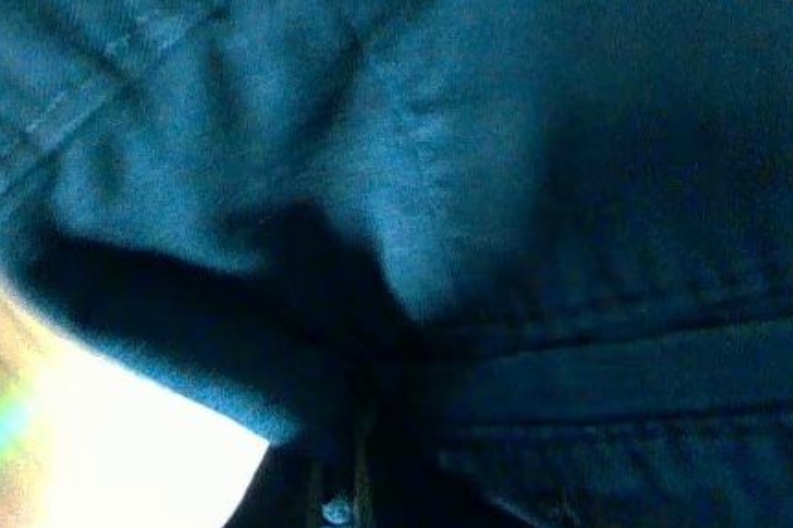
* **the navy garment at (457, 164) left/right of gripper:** right
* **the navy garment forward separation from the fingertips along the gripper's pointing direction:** 2 centimeters
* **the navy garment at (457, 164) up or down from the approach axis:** up
